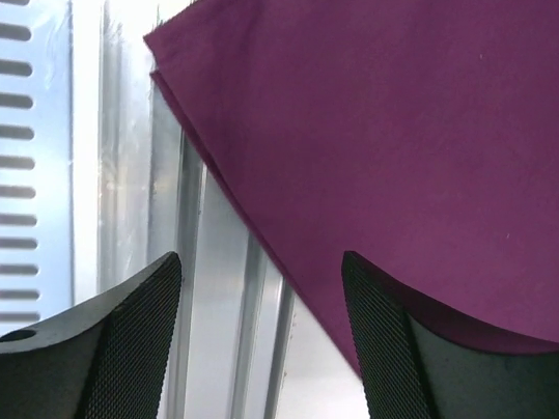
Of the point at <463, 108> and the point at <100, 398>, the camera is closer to the point at <100, 398>.
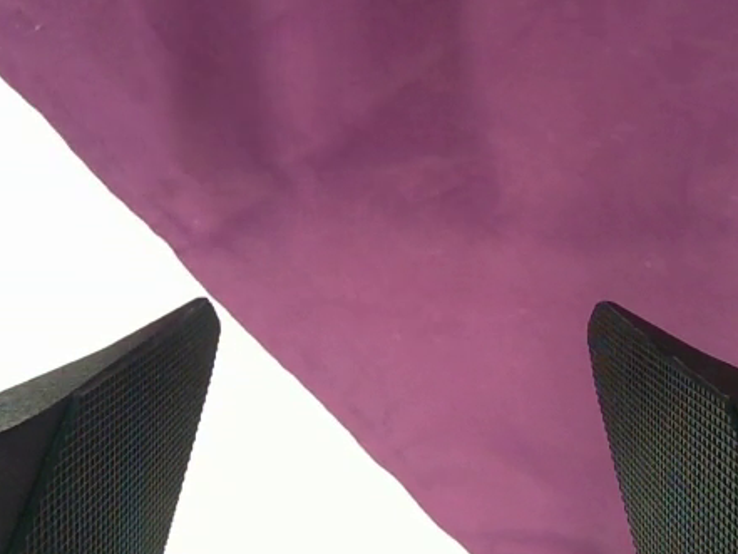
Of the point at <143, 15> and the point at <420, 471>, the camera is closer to the point at <143, 15>.
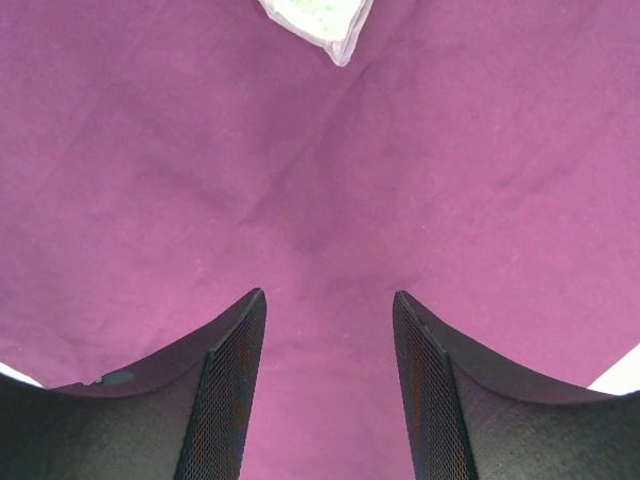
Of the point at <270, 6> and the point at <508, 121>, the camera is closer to the point at <270, 6>.
